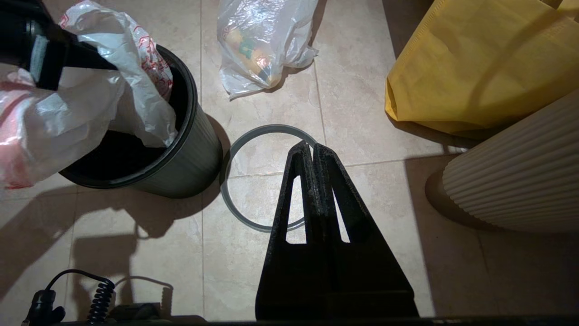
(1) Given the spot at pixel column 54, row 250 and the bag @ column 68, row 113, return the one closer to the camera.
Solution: bag @ column 68, row 113
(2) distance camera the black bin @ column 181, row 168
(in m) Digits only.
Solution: 0.509
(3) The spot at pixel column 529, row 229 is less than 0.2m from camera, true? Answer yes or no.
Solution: No.
